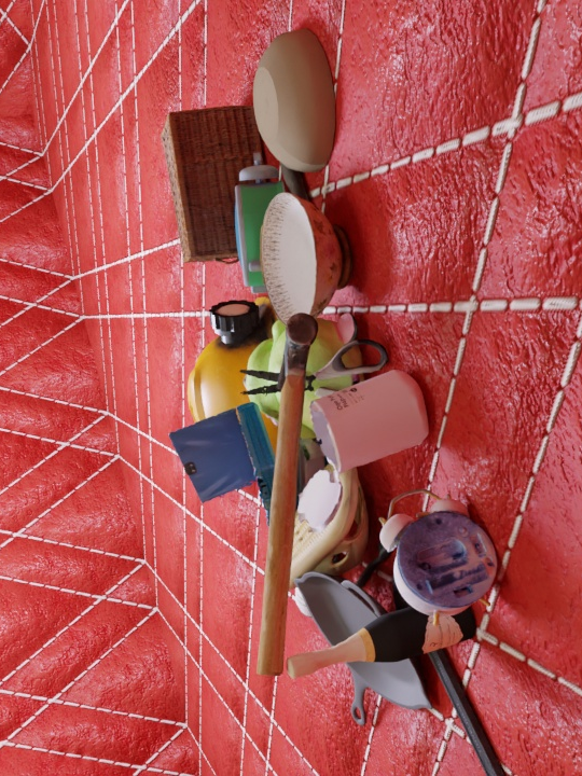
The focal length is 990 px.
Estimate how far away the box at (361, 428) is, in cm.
96.9
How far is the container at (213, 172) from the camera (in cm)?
129.1
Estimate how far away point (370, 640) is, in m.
0.912
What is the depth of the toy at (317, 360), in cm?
111.9
